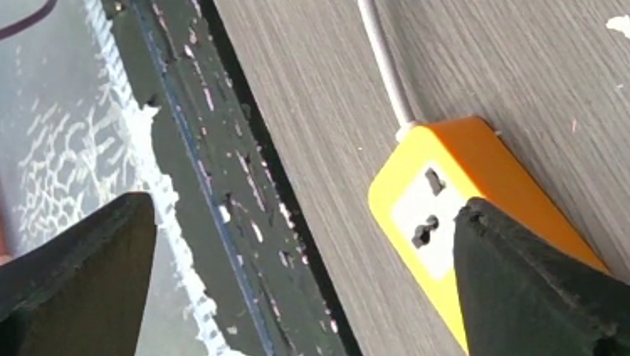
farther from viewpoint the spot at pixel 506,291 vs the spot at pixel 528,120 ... spot at pixel 528,120
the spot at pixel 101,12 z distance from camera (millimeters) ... 535
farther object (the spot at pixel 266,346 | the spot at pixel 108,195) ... spot at pixel 108,195
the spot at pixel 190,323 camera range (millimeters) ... 481
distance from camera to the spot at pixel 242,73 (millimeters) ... 419
